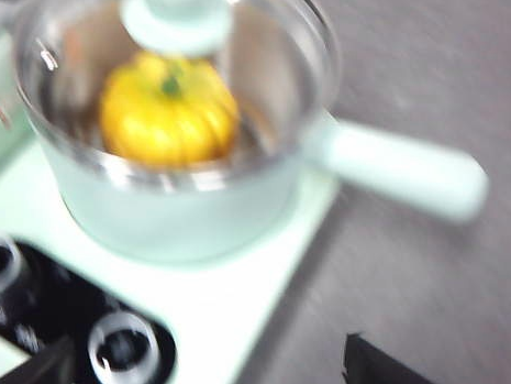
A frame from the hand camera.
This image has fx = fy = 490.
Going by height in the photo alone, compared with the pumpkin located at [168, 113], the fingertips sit lower.
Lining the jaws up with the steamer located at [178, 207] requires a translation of 1.4 centimetres to the left and 0.2 centimetres up.
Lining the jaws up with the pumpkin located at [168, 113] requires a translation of 2.2 centimetres to the left and 3.5 centimetres up.
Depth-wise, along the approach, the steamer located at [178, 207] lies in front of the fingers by 11.1 centimetres.
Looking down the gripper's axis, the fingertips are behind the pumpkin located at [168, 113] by 17.5 centimetres.
